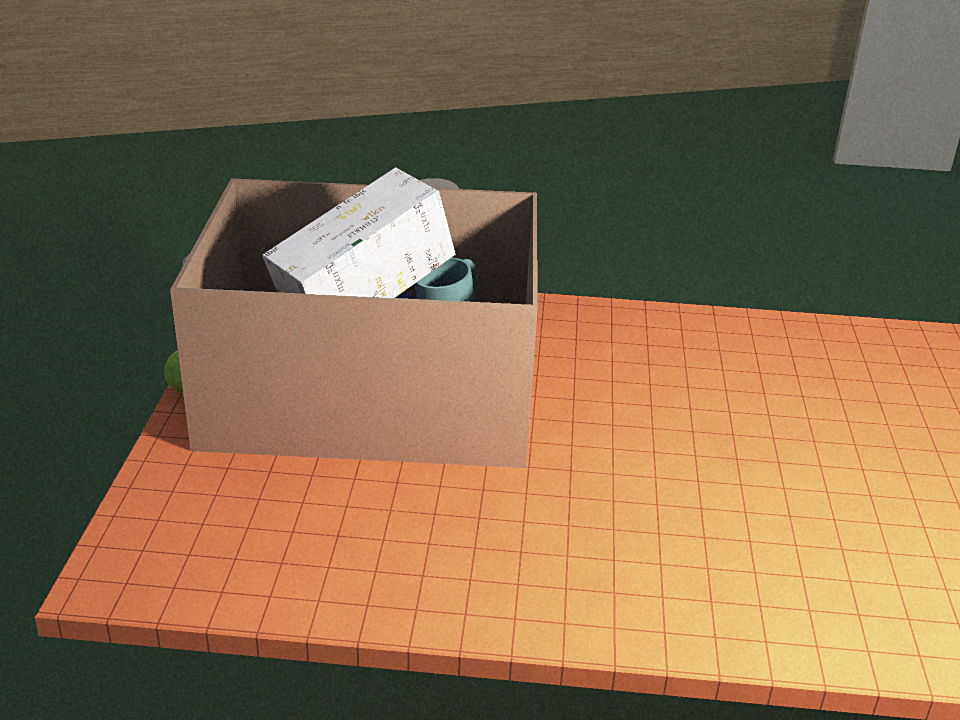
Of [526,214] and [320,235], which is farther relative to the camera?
[526,214]

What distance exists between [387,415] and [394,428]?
2.0cm

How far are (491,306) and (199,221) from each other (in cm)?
246.0

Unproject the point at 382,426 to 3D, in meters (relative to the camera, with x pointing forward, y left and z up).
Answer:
(1.341, 0.114, -0.077)

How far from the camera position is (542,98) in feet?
14.75

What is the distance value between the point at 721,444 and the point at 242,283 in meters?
0.68

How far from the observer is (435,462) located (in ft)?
4.48

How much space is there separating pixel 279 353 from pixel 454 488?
9.95 inches

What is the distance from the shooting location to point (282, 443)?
4.463 feet

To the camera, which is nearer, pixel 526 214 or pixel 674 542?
pixel 674 542

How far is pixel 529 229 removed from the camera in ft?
5.00

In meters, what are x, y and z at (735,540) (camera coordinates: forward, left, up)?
(1.270, -0.282, -0.199)

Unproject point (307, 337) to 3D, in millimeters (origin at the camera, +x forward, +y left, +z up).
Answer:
(1280, 192, 25)

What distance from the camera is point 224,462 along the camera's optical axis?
4.448 ft

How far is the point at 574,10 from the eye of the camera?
4.34 m

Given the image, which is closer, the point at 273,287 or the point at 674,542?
the point at 674,542

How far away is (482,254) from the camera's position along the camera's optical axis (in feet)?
5.07

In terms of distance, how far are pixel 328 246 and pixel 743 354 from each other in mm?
629

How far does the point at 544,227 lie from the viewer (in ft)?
11.71

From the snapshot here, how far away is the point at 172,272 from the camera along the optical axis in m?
3.24

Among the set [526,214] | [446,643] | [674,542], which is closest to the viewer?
[446,643]

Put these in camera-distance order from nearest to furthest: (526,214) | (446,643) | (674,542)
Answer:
1. (446,643)
2. (674,542)
3. (526,214)

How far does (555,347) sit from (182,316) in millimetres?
543
